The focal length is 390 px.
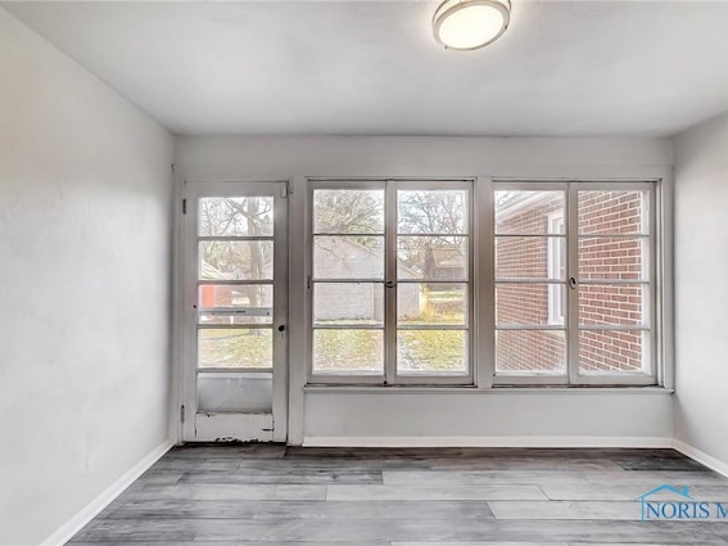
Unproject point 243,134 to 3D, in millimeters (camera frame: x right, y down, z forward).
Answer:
(-957, -1101, 3113)

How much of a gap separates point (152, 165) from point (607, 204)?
3.56 meters

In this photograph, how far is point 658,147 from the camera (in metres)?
3.10

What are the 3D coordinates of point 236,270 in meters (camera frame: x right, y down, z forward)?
(-1.03, -0.02, 3.19)

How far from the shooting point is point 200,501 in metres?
2.34

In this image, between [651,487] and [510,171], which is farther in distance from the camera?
[510,171]

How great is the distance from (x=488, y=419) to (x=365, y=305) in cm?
133

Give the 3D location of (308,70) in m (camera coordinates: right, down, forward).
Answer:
(-0.30, -1.10, 2.12)

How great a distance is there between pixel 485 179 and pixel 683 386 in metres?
2.19

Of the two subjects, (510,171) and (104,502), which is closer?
(104,502)

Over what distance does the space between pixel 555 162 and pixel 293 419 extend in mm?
2927

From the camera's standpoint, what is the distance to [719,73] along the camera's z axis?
2.14 meters

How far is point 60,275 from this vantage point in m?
1.98

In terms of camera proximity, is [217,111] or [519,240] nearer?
[217,111]

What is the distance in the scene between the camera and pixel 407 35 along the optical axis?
5.91 feet

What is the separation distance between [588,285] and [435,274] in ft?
4.12

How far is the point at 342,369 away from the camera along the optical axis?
3.18 meters

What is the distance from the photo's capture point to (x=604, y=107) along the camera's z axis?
101 inches

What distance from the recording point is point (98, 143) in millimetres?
2268

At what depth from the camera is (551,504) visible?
7.52 feet

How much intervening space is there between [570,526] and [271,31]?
2911 millimetres
